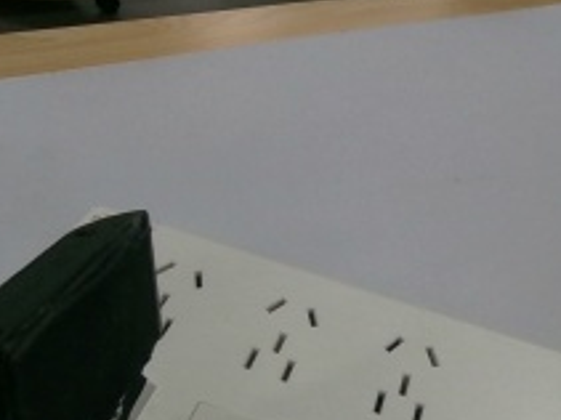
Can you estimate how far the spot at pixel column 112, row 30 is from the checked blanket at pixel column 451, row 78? This image doesn't seem to have a checked blanket in it.
Depth estimate for the spot at pixel column 206, row 291, please. Depth: 0.212 m.
Can you see the strip? yes
